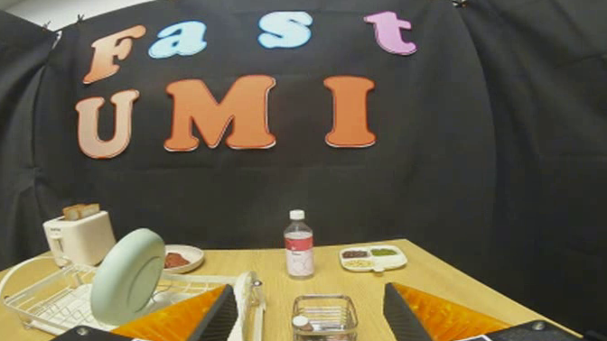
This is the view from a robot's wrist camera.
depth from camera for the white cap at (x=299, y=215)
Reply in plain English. The range from the camera to the white cap at (x=299, y=215) is 60 centimetres.
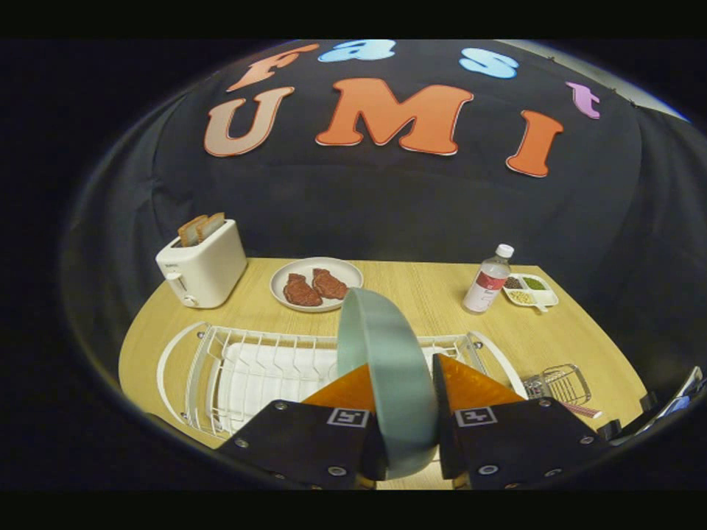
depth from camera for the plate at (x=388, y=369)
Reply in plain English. The range from the camera to the plate at (x=388, y=369) is 9 centimetres.
